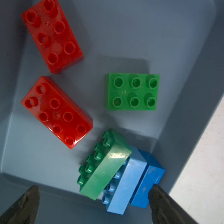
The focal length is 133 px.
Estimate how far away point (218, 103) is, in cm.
11.1
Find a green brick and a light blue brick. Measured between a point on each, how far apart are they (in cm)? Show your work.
Green brick: at (105, 163), depth ≈ 12.5 cm
Light blue brick: at (125, 184), depth ≈ 13.4 cm
Difference in the image plane ≈ 3.1 cm
Depth difference = 13.4 − 12.5 = 0.9 cm
Total distance = √(difference in the image plane² + depth difference²) = √(3.1² + 0.9²) = 3.2 cm
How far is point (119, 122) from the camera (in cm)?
15.1
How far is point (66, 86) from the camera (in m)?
0.138
